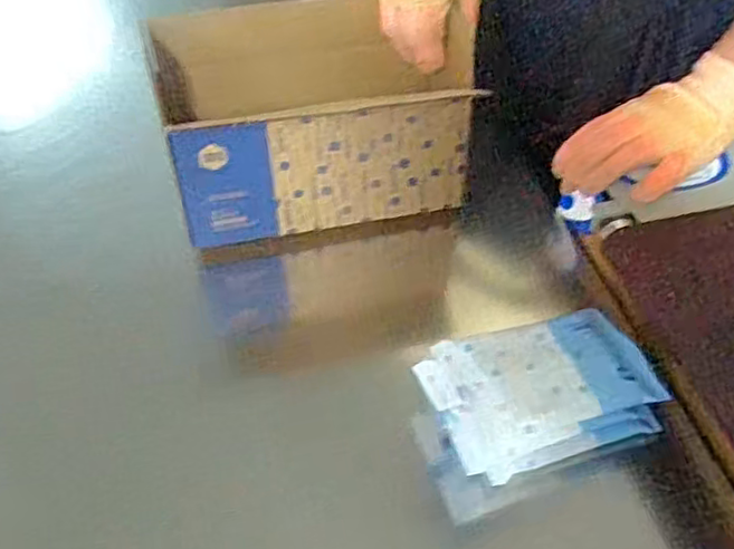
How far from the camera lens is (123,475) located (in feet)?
4.842

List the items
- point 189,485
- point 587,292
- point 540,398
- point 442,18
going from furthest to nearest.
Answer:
point 189,485
point 587,292
point 442,18
point 540,398

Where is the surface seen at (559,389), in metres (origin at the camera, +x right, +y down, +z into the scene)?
(0.125, 0.075, 0.469)

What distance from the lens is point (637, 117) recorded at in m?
0.564

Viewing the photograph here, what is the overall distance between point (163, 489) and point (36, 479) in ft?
0.999

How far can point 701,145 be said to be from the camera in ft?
1.843

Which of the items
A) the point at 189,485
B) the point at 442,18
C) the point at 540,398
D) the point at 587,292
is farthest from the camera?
the point at 189,485

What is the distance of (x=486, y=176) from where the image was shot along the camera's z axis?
0.673m

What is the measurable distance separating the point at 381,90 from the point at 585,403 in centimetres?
31.5

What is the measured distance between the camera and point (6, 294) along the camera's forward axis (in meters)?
1.450

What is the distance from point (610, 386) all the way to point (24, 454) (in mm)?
1386

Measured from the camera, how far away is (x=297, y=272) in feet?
2.249

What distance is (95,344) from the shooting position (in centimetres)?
151.5

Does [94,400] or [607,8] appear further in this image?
[94,400]

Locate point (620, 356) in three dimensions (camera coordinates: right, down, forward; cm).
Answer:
(17.2, 5.6, 49.0)

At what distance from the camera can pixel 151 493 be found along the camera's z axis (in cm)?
144.4

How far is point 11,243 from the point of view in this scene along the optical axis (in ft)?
4.816

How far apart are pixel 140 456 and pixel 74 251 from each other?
462mm

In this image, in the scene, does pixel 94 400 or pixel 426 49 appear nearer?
pixel 426 49

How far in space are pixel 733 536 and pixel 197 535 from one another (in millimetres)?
1122

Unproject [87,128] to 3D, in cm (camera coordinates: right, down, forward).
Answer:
(-61.6, -32.2, 156.2)

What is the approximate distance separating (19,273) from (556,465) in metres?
1.302

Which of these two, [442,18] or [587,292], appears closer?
[442,18]
